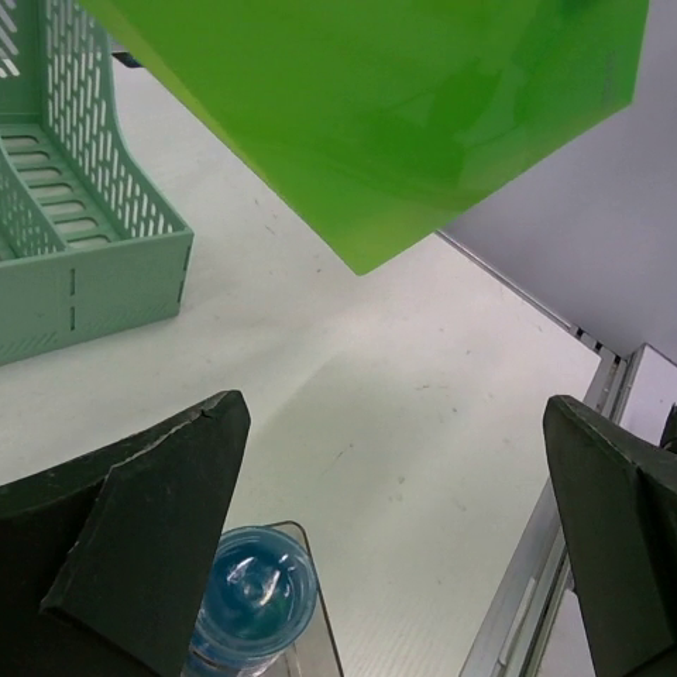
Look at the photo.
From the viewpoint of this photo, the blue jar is 10.4 inches away.
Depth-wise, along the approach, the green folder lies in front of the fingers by 7.9 inches.
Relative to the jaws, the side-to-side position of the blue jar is 2.7 inches to the left.
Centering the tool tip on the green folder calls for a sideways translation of 0.4 inches to the left.
